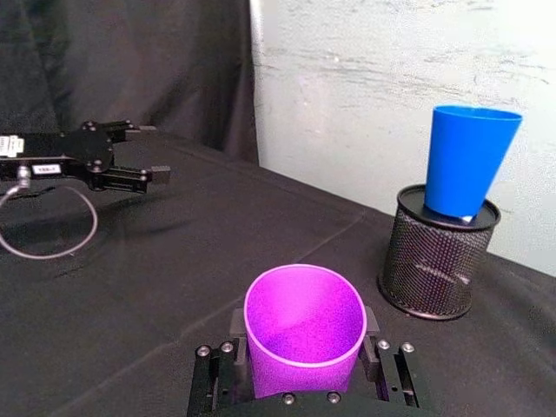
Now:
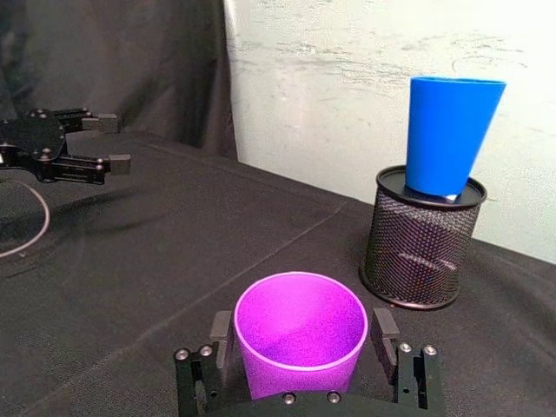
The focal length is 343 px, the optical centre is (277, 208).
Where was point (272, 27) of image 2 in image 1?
[297, 34]
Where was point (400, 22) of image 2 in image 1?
[423, 34]
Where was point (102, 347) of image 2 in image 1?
[148, 341]
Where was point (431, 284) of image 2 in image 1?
[445, 296]
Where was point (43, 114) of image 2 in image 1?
[92, 127]
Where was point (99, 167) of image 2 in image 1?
[143, 178]
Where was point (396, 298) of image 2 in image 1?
[412, 308]
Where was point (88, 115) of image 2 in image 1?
[130, 127]
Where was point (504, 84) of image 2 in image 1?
[520, 119]
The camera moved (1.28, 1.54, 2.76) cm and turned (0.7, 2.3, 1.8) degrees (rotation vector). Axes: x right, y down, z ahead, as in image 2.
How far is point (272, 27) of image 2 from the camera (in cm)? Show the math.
Same point in image 1: (297, 34)
Lens distortion: small
With the camera's turn undone = (297, 34) rotated by (-0.7, -2.3, -1.8) degrees = (278, 39)
Parallax in y = 39 - 27 = 12 px
Pixels from centre = 39 - 208 = -169 px
Depth = (focal length * move down - pixels from centre * move ahead) / parallax = (343 * 1.54 - (-169) * 2.76) / 12 = (528.22 - (-466.44)) / 12 = 994.66 / 12 = 82.9 cm
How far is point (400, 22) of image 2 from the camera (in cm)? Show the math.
Same point in image 1: (423, 34)
Lens distortion: small
With the camera's turn undone = (423, 34) rotated by (-0.7, -2.3, -1.8) degrees = (401, 38)
Parallax in y = 38 - 22 = 16 px
Pixels from centre = 38 - 208 = -170 px
Depth = (focal length * move down - pixels from centre * move ahead) / parallax = (343 * 1.54 - (-170) * 2.76) / 16 = (528.22 - (-469.2)) / 16 = 997.42 / 16 = 62.3 cm
